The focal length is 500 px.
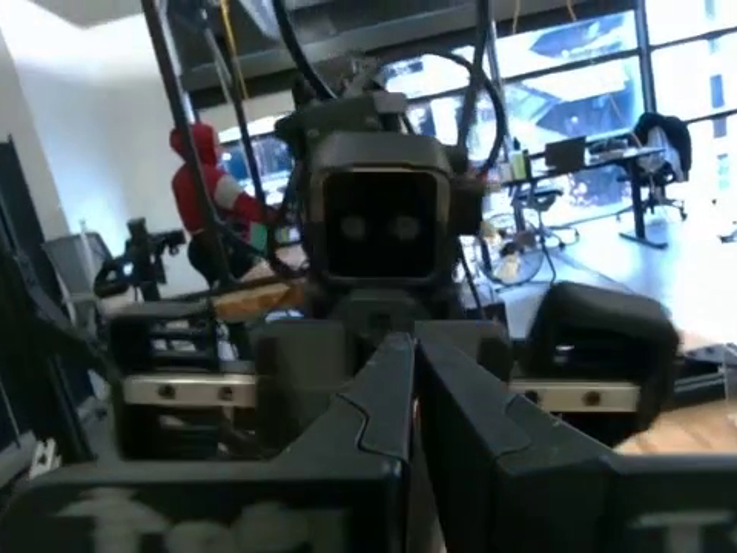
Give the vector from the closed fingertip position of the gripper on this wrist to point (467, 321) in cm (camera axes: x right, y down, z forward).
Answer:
(1.7, -0.4, 3.7)

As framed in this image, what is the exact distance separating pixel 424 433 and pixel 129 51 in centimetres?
440.3

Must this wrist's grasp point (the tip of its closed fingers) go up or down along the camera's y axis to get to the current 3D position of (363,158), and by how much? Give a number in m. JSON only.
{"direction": "up", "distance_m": 0.056}

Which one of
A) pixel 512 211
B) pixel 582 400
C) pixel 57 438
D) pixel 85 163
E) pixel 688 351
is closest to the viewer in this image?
pixel 582 400

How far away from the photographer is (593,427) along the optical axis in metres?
0.172

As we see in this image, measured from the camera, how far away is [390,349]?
3.74 inches

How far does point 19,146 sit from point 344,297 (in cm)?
365.3

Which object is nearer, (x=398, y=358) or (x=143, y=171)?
(x=398, y=358)

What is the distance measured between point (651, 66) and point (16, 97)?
4929 mm

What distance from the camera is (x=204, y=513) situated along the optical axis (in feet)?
0.114

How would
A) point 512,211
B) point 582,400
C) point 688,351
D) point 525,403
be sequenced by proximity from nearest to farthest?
point 525,403 → point 582,400 → point 688,351 → point 512,211

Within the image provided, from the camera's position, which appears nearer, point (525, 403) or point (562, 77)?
point (525, 403)

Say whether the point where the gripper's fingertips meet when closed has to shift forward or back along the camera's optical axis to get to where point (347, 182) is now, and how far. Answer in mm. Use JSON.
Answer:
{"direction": "forward", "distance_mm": 57}

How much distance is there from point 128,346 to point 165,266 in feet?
5.661

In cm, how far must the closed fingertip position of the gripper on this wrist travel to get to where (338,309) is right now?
6.8

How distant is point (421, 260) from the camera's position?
0.179 m

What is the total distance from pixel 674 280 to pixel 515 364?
3462 millimetres

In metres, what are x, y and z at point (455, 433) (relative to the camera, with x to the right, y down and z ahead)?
(0.013, 0.023, 0.075)

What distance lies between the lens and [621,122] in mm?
4439

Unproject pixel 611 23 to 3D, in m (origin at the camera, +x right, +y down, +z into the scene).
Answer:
(2.139, -2.218, 4.305)

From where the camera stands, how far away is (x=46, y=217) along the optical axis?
313.7cm

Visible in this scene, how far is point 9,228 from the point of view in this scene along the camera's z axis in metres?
0.487

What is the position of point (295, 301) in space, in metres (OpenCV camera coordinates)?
(-0.222, 0.077, 1.531)

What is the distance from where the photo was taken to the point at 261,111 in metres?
3.741

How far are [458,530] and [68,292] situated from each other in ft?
11.323

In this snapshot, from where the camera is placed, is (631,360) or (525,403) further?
(631,360)

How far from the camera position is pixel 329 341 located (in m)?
0.143
